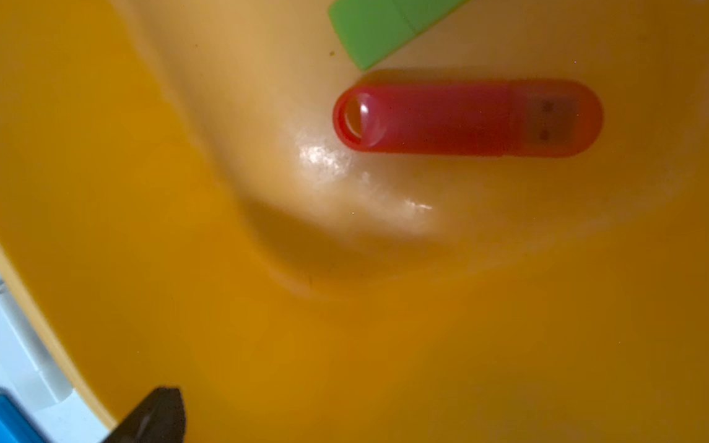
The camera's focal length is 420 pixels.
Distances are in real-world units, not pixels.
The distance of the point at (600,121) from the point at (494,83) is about 3 cm.
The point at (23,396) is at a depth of 17 cm.
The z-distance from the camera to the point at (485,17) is 11 cm.
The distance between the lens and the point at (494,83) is 12 cm.
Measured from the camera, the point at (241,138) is 13 cm away.
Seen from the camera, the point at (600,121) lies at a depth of 12 cm.
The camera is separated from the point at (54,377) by 17 cm.
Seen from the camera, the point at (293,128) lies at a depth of 13 cm.
